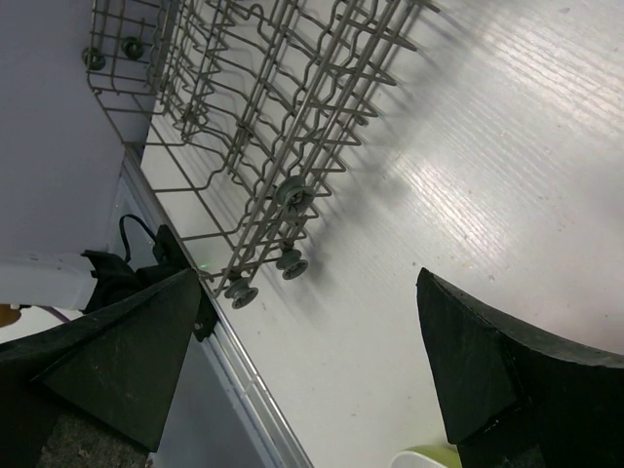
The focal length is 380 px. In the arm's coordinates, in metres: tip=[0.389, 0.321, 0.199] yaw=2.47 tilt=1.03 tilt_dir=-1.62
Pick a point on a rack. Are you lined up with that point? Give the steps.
Rack: at (250, 93)
Spot straight below the gripper: (487, 238)
Error right in the picture ≈ -0.274 m
Error up in the picture ≈ 0.149 m
Picture right, in the arm's axes = (cos(yaw), sin(yaw)) = (cos(2.47), sin(2.47)) = (-0.783, 0.622)
Picture up, in the arm's axes = (-sin(yaw), cos(yaw)) = (-0.622, -0.783)
Move = error right × picture right + error up × picture up = -0.274 × (-0.783, 0.622) + 0.149 × (-0.622, -0.783) = (0.122, -0.287) m
Target = tip + move = (0.389, 0.321) + (0.122, -0.287) = (0.511, 0.034) m
Distance to move = √(0.122² + (-0.287)²) = 0.312 m
Lined up (within 0.02 m)? 0.312 ≥ 0.02, so no
